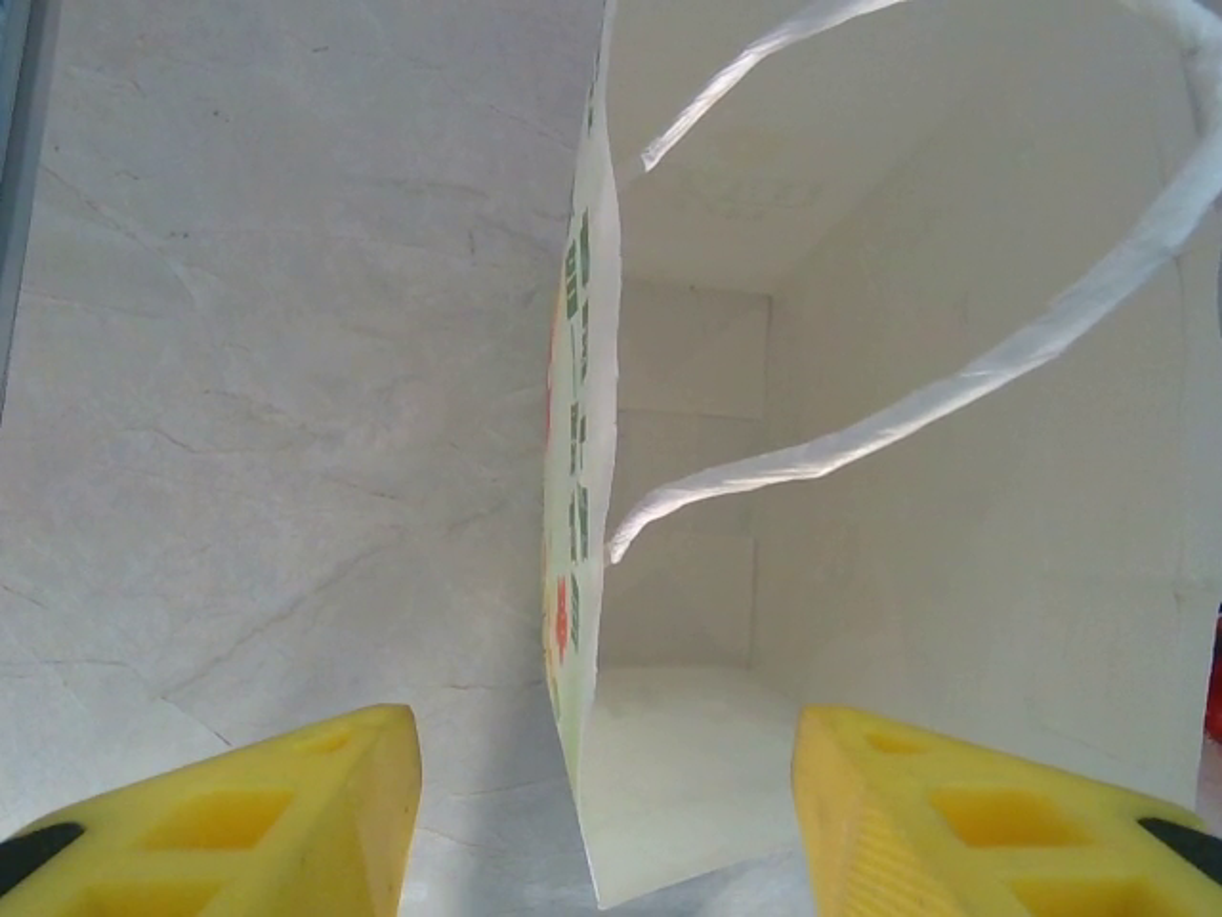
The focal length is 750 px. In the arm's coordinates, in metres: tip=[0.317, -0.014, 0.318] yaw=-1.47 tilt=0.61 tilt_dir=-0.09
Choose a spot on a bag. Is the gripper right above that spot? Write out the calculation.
Bag: at (816, 224)
Going straight down, the gripper lands at: (526, 612)
Gap right in the image ≈ 0.118 m
Gap up in the image ≈ 0.166 m
Image right, in the arm's axes = (cos(yaw), sin(yaw)) = (cos(-1.47), sin(-1.47)) = (0.101, -0.995)
Image up, in the arm's axes = (-sin(yaw), cos(yaw)) = (0.995, 0.101)
Move = gap right * image right + gap up * image up = 0.118 * (0.101, -0.995) + 0.166 * (0.995, 0.101) = (0.177, -0.101) m
Goal = tip + move = (0.317, -0.014) + (0.177, -0.101) = (0.494, -0.115) m
Length of the move = sqrt(0.177^2 + (-0.101)^2) = 0.204 m
Lined up (within 0.02 m)? 0.204 >= 0.02, so no
